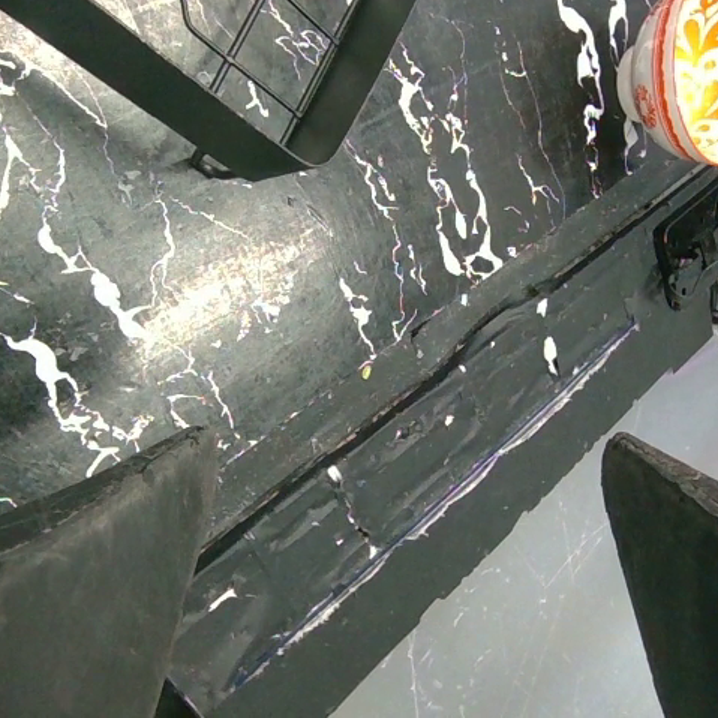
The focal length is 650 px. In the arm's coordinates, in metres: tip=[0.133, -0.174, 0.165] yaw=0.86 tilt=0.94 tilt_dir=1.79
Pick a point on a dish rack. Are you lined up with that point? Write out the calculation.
Dish rack: pixel (254, 141)
Spot straight below the gripper: (173, 356)
Gap right in the picture ≈ 0.007 m
Gap up in the picture ≈ 0.077 m
Picture right, in the arm's axes = (cos(yaw), sin(yaw)) = (cos(0.86), sin(0.86)) = (0.652, 0.758)
Picture up, in the arm's axes = (-sin(yaw), cos(yaw)) = (-0.758, 0.652)
Move = gap right × picture right + gap up × picture up = 0.007 × (0.652, 0.758) + 0.077 × (-0.758, 0.652) = (-0.054, 0.056) m
Target = tip + move = (0.133, -0.174) + (-0.054, 0.056) = (0.079, -0.118) m
Length of the move = √((-0.054)² + 0.056²) = 0.078 m
Lined up (within 0.02 m)? 0.078 ≥ 0.02, so no
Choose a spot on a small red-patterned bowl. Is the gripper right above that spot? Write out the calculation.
Small red-patterned bowl: pixel (696, 59)
Spot straight below the gripper: (173, 356)
Gap right in the picture ≈ 0.337 m
Gap up in the picture ≈ 0.167 m
Picture right, in the arm's axes = (cos(yaw), sin(yaw)) = (cos(0.86), sin(0.86)) = (0.652, 0.758)
Picture up, in the arm's axes = (-sin(yaw), cos(yaw)) = (-0.758, 0.652)
Move = gap right × picture right + gap up × picture up = 0.337 × (0.652, 0.758) + 0.167 × (-0.758, 0.652) = (0.093, 0.364) m
Target = tip + move = (0.133, -0.174) + (0.093, 0.364) = (0.226, 0.190) m
Length of the move = √(0.093² + 0.364²) = 0.376 m
Lined up (within 0.02 m)? 0.376 ≥ 0.02, so no
